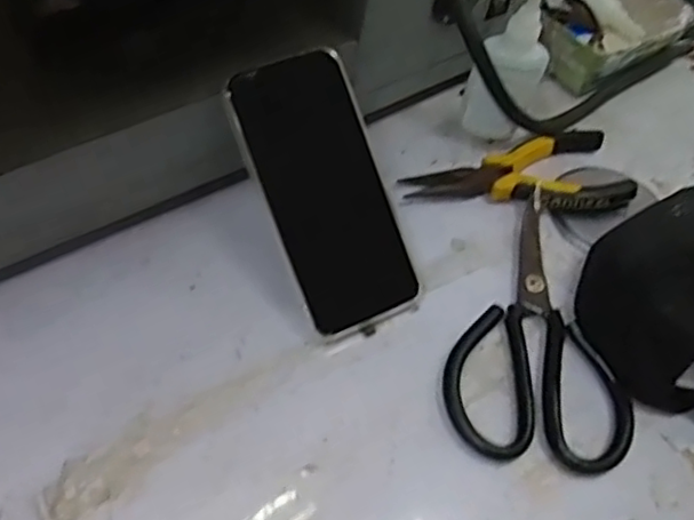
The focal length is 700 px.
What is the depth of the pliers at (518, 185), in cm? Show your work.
Opposite edges: (397, 182), (636, 182)
Actual span across the view ≈ 16.6 cm
Apparent span = 636 − 397 = 239 px
Depth = focal length × actual span / apparent span = 700 × 16.6 / 239 = 48.6 cm
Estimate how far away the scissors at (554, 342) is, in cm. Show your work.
Opposite edges: (522, 218), (624, 459)
Actual span across the view ≈ 15.9 cm
Apparent span = √((624 − 522)² + (459 − 218)²) = 262 px
Depth = focal length × actual span / apparent span = 700 × 15.9 / 262 = 42.5 cm
